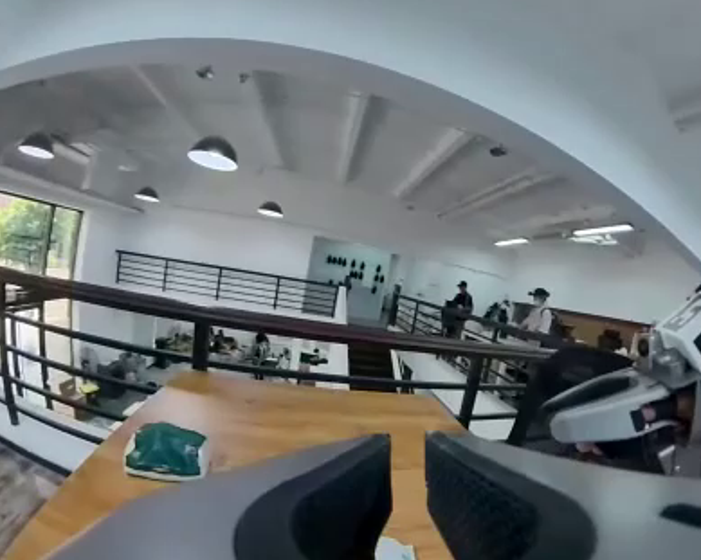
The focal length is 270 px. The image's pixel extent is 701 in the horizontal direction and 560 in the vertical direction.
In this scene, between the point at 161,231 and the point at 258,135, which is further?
the point at 161,231

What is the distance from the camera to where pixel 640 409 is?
0.11 meters

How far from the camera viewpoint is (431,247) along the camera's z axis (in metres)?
6.83

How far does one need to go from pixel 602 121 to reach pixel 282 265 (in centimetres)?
672.0

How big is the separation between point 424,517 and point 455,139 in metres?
4.61

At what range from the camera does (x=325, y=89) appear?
354.9 cm

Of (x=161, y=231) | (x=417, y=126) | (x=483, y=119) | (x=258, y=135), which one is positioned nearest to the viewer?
(x=483, y=119)

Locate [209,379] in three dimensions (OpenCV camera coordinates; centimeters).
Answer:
(-52.0, 34.5, 92.2)

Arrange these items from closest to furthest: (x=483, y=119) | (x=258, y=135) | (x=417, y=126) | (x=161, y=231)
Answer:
(x=483, y=119) < (x=417, y=126) < (x=258, y=135) < (x=161, y=231)

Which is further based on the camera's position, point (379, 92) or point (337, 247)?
point (337, 247)

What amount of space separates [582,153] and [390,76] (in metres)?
1.22

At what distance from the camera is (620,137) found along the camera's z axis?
125.1 cm

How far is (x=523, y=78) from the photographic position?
115.5cm

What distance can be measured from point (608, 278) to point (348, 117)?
6.15m

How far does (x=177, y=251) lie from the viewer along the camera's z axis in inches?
264.16

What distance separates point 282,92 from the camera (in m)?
3.74

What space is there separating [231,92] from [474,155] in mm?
4051

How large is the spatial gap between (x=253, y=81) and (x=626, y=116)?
4.21 metres

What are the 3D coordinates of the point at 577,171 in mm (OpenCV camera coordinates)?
(1409, -748, 1312)

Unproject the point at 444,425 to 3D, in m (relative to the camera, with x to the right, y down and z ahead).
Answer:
(0.302, 0.495, 0.792)

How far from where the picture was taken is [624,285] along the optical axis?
12.632 feet

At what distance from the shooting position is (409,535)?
0.36m

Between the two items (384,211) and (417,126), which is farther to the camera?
(384,211)
